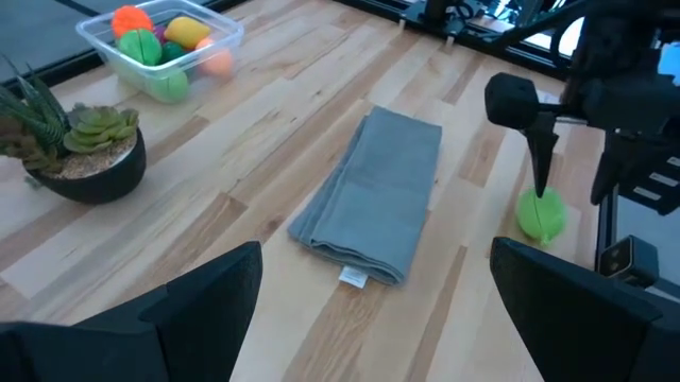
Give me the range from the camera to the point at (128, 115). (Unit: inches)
13.8 in

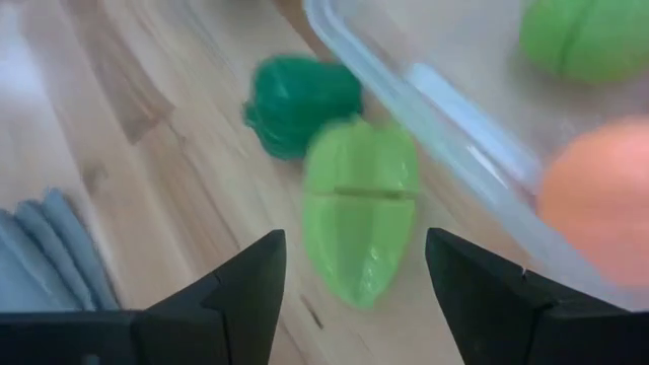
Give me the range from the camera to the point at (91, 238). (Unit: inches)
8.3 in

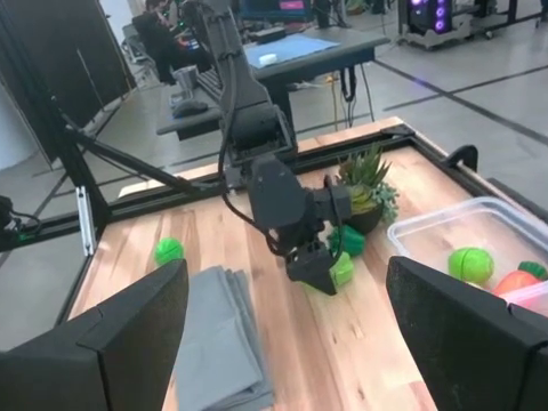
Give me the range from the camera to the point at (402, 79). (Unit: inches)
152.4 in

